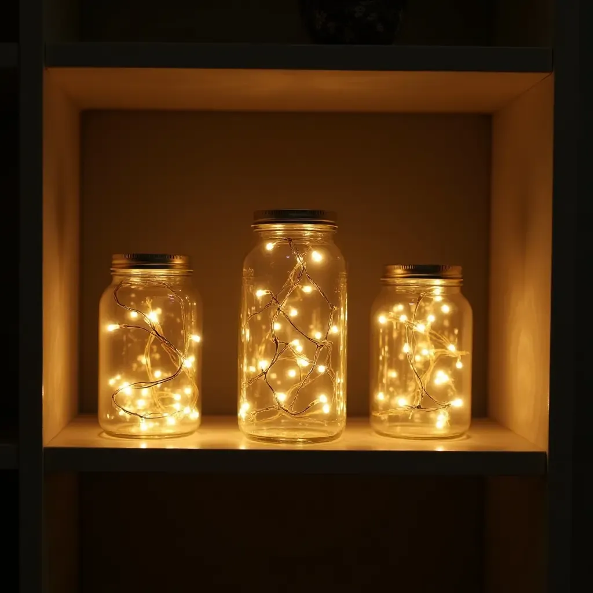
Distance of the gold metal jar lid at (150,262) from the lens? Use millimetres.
1122 mm or so.
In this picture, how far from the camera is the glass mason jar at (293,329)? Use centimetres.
The glass mason jar at (293,329) sits about 116.4 cm away.
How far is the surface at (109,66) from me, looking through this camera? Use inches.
The camera is 41.4 in from the surface at (109,66).
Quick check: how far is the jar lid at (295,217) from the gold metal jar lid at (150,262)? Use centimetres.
15.1 cm
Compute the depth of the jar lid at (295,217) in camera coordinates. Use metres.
1.108 m or so.
